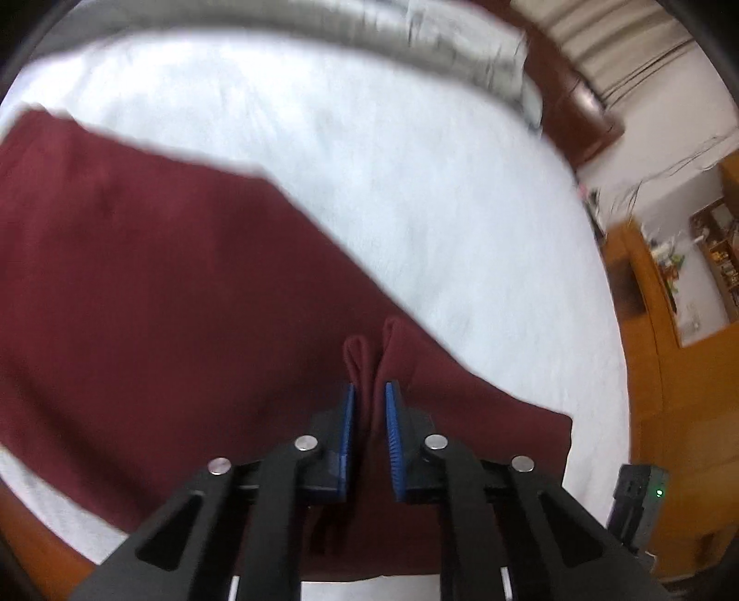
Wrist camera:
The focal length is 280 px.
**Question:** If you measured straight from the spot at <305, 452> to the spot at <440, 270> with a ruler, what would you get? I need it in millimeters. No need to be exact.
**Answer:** 217 mm

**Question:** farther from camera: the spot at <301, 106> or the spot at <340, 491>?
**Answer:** the spot at <301, 106>

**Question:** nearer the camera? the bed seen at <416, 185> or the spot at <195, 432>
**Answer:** the spot at <195, 432>

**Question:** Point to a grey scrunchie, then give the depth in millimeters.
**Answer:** I can't see the grey scrunchie here.

